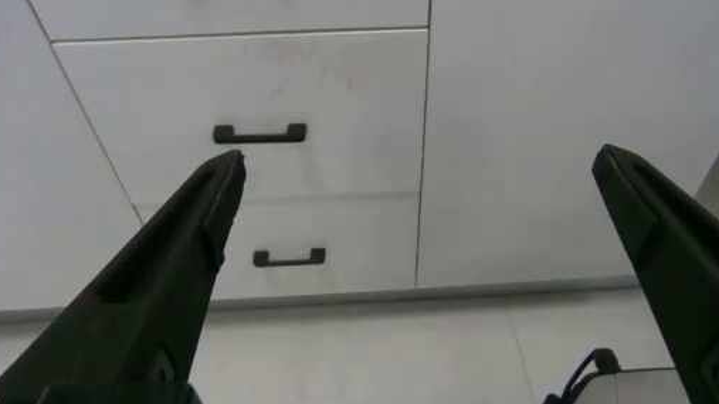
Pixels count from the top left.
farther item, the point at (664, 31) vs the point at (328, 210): the point at (328, 210)
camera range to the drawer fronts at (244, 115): 0.52 m
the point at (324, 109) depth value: 0.52 m
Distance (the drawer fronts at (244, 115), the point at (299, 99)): 0.07 m
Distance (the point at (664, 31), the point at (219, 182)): 0.53 m
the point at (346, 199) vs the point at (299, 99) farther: the point at (346, 199)
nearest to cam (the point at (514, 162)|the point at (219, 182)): the point at (219, 182)
